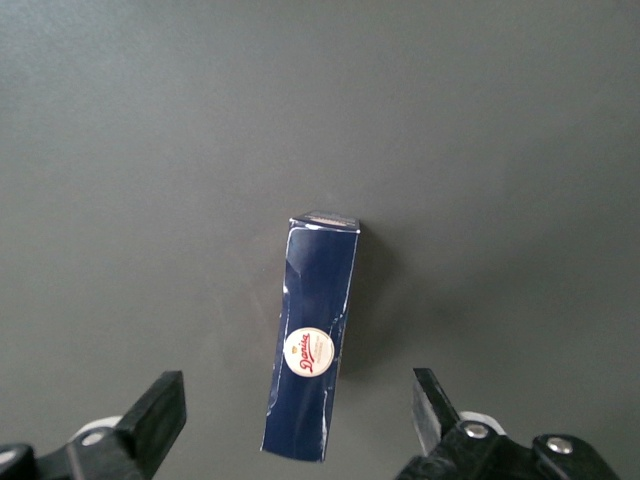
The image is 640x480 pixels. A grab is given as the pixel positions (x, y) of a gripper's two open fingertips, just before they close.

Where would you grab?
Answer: [[268, 324], [359, 339]]

